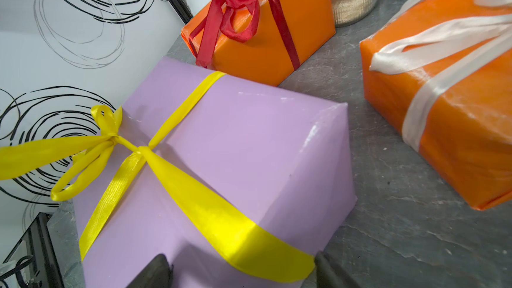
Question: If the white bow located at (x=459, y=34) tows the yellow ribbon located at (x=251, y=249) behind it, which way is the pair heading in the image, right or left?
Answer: right

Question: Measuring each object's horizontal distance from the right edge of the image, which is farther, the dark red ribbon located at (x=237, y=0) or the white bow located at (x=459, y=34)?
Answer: the dark red ribbon

